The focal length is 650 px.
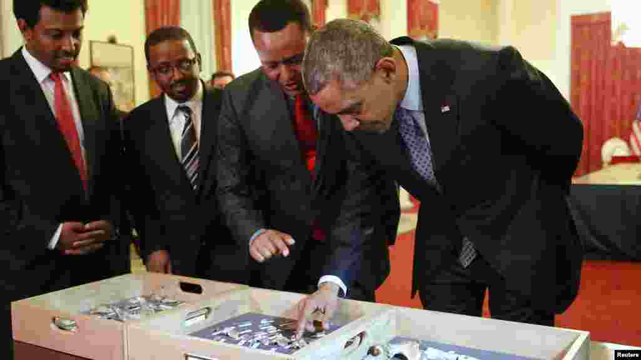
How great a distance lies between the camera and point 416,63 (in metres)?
1.51

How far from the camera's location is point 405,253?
6039mm

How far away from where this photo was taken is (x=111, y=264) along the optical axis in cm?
218

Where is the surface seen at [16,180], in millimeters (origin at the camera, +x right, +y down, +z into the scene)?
(-912, 1, 1947)

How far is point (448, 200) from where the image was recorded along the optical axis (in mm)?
1589

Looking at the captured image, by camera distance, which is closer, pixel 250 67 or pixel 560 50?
pixel 250 67

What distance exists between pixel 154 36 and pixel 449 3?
9809mm

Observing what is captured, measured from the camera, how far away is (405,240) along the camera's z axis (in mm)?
6742

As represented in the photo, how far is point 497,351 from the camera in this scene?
127 cm

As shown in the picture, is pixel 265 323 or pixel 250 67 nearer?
pixel 265 323

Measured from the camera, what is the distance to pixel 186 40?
2230mm

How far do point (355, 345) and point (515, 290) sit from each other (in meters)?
0.55

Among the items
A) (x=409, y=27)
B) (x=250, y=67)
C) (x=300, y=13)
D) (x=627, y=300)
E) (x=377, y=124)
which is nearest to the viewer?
(x=377, y=124)

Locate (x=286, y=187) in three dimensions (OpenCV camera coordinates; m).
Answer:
(-0.10, 0.02, 1.90)

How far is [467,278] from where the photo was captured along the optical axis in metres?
1.72

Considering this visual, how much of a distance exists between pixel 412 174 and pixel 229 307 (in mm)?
548

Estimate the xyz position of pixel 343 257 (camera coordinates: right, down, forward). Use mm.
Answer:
(60, 204, 1701)

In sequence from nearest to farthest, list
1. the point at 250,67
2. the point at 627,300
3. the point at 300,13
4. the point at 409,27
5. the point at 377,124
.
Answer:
1. the point at 377,124
2. the point at 300,13
3. the point at 627,300
4. the point at 250,67
5. the point at 409,27

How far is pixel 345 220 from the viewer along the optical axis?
69.7 inches

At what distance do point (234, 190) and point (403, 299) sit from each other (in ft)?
8.73

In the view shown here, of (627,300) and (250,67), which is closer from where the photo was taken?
(627,300)

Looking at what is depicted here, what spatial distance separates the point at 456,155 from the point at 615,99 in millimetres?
10268

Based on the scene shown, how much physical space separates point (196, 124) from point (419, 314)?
118cm
